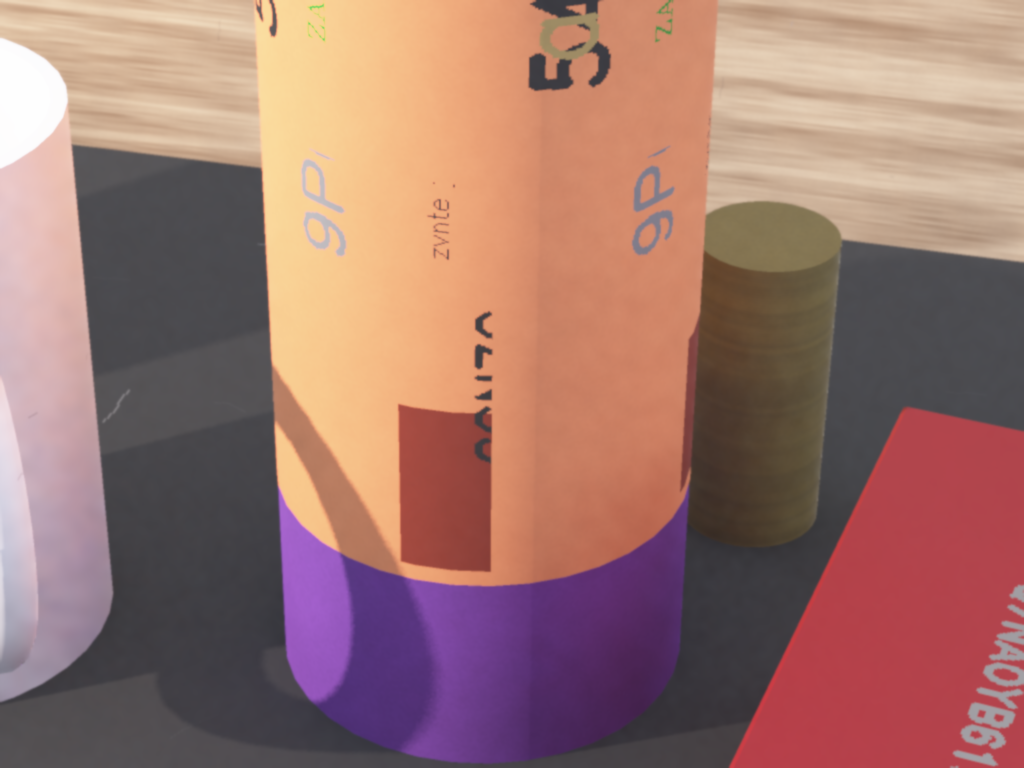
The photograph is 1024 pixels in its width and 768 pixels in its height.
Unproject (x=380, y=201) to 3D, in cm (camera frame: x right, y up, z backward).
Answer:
(-2.1, 2.9, -39.6)

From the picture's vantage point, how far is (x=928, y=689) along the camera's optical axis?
37.0cm

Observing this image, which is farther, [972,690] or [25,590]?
[25,590]

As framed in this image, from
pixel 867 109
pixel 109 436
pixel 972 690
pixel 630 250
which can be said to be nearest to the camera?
pixel 972 690

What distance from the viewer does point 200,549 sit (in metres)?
0.507

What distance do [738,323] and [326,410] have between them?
9.6cm

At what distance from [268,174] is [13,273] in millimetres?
48

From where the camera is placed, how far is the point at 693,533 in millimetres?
514

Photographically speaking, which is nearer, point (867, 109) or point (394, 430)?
point (394, 430)

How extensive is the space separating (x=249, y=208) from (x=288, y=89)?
232mm

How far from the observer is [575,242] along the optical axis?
0.399m

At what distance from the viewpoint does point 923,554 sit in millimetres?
399

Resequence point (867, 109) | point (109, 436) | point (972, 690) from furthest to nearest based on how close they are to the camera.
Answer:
point (867, 109)
point (109, 436)
point (972, 690)

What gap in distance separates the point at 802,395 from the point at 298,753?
0.121m

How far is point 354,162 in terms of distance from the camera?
0.394 meters

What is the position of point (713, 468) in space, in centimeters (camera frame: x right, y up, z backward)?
(4.0, -1.7, -50.3)

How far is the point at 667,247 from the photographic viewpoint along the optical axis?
1.354ft

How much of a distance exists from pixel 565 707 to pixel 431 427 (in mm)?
66

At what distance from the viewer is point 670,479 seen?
0.443 m

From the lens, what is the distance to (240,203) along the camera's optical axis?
2.071 feet

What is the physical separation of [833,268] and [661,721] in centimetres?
9.3

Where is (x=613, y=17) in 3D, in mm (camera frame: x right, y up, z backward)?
(15, 56, -381)

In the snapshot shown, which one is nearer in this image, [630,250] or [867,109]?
[630,250]
